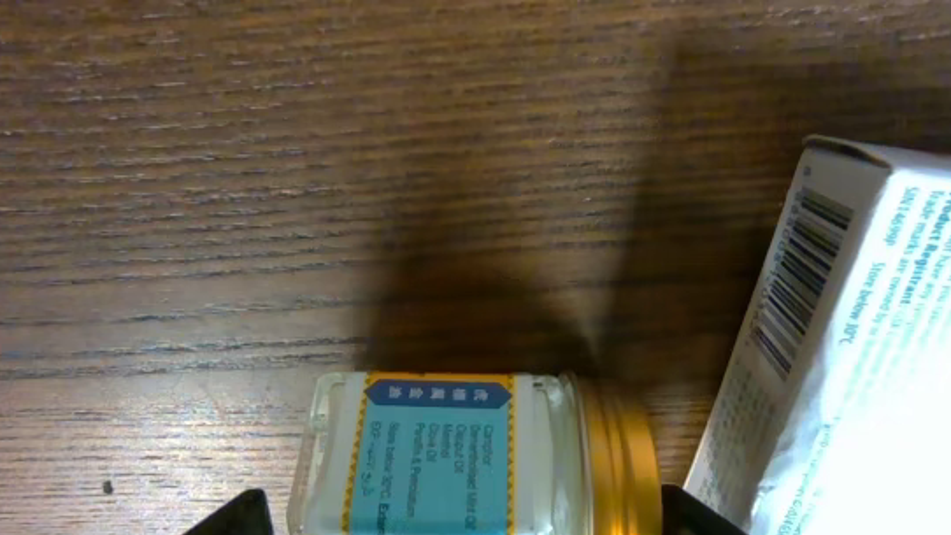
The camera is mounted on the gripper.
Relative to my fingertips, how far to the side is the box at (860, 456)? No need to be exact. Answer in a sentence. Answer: In the left-right direction, the box at (860, 456) is displaced from the claw by 6cm to the right.
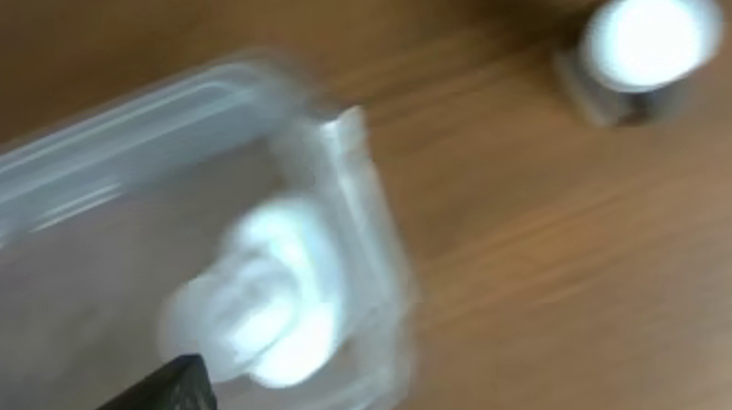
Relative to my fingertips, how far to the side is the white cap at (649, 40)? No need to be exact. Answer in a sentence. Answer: In the left-right direction, the white cap at (649, 40) is displaced from the claw by 5cm to the right.
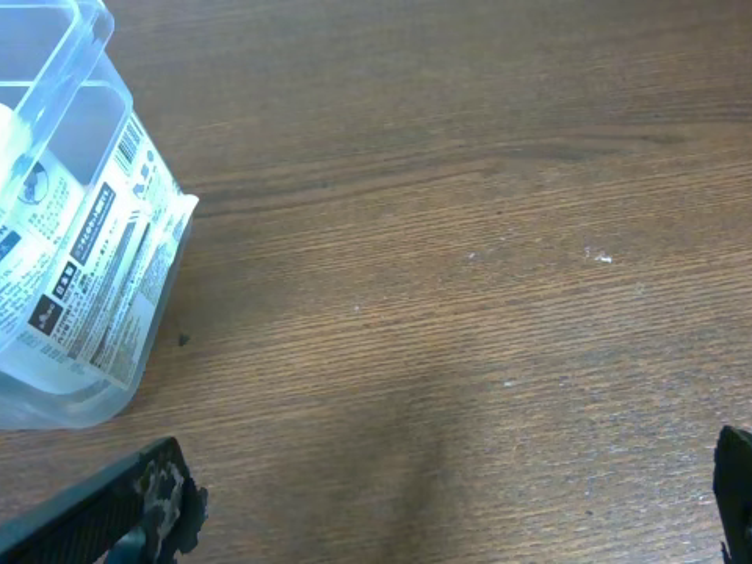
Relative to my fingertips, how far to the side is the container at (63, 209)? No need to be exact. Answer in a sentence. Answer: In the left-right direction, the container at (63, 209) is displaced from the claw by 11cm to the left.
